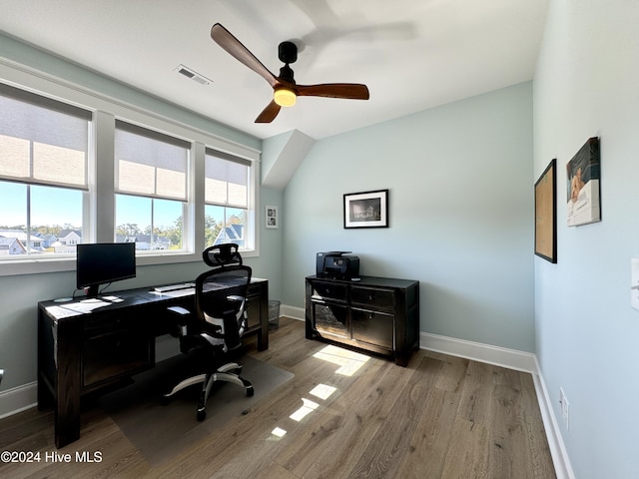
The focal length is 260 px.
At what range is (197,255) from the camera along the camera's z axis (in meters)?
3.18

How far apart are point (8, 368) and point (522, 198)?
4.60 meters

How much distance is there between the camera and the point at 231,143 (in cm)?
355

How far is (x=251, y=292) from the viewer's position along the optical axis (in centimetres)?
296

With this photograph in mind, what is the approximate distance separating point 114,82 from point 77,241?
1.57m

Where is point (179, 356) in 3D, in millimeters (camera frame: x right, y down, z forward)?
(-1565, 1309, 2859)

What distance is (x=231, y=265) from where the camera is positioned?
2148 millimetres

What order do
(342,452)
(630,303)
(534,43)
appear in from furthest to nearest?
(534,43)
(342,452)
(630,303)

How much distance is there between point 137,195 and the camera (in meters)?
2.72

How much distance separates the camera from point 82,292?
2.31 meters

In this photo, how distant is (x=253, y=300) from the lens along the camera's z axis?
2980mm

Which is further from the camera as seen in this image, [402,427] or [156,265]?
[156,265]

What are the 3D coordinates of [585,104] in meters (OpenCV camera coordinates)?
(1.15, -0.59, 1.11)

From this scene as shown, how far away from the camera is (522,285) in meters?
2.50

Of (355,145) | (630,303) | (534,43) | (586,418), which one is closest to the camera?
(630,303)

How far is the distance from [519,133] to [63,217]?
4331mm

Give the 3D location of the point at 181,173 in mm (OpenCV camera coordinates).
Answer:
(-1675, -804, 3105)

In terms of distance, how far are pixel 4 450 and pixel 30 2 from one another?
2.87 m

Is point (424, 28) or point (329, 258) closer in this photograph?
point (424, 28)

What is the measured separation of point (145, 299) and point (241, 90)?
222 centimetres

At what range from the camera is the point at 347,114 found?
3160mm

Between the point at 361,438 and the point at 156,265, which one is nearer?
the point at 361,438

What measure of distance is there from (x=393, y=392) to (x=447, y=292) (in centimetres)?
128
